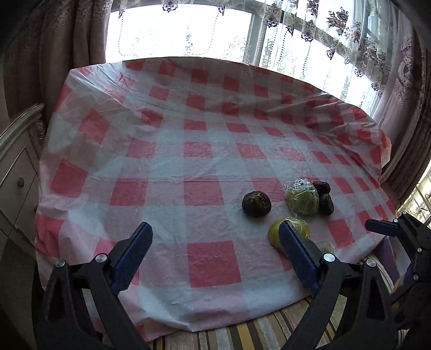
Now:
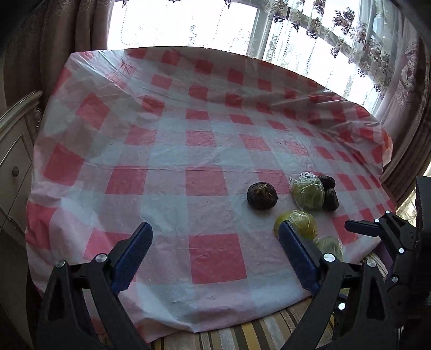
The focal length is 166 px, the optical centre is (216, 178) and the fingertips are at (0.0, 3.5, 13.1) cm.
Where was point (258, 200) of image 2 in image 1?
[252, 209]
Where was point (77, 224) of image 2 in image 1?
[84, 234]
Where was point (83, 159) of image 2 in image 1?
[87, 172]
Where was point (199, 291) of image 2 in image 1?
[197, 294]
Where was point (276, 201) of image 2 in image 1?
[270, 208]
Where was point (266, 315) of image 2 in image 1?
[260, 316]
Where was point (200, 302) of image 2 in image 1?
[197, 304]
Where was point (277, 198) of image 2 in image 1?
[271, 206]
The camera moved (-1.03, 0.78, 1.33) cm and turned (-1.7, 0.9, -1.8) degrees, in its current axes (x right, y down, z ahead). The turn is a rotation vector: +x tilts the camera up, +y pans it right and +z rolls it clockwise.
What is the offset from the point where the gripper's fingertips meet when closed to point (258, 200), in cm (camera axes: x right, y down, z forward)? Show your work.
Match in image 1: (252, 209)
Lens distortion: small
Corrected for the turn = (252, 209) rotated by (1.7, -0.9, 1.8) degrees = (248, 205)
Shift in x = 248 - 258 = -10 px
Pixels from centre = 248 - 216 = 32 px
Depth = (focal length * move right - pixels from centre * move ahead) / shift = (166 * (-1.03) - 32 * 1.33) / (-10) = (-170.98 - 42.56) / (-10) = -213.54 / (-10) = 21.4 cm
Right of the camera = (x - centre x) * depth / focal length = (258 - 216) * 21.4 / 166 = 5.4 cm
Down from the camera = (y - centre y) * depth / focal length = (200 - 178) * 21.4 / 166 = 2.8 cm
From the fingertips = (right, down, depth) - fingertips = (5.4, 2.8, 21.4) - (0.0, 3.5, 13.1) = (5.4, -0.7, 8.3) cm
Between the fingers? no
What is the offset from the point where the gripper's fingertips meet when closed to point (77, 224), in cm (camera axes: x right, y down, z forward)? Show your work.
Match in image 1: (84, 234)
Lens distortion: too large to triangulate
Depth ~ 12.8 cm
Right of the camera ~ -15.1 cm
Down from the camera ~ 5.0 cm
From the fingertips = (right, down, depth) - fingertips = (-15.1, 5.0, 12.8) - (0.0, 3.5, 13.1) = (-15.1, 1.5, -0.3) cm
Between the fingers? no
